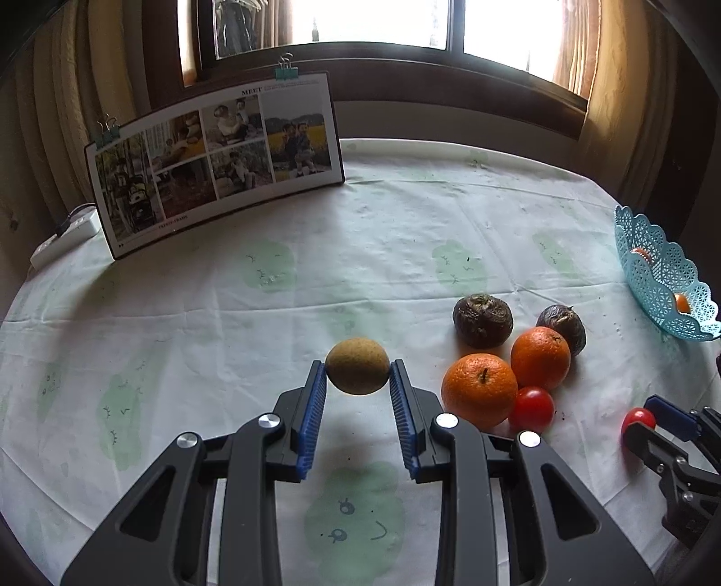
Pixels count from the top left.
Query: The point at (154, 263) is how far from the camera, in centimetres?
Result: The depth is 22.0 cm.
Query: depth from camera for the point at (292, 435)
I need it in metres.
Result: I'd say 0.075 m.
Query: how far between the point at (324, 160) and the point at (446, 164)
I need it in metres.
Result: It comes to 0.187 m.
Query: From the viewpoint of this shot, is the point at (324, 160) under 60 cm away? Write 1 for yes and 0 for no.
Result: 1
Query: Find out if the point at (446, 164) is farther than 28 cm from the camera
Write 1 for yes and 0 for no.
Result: 1
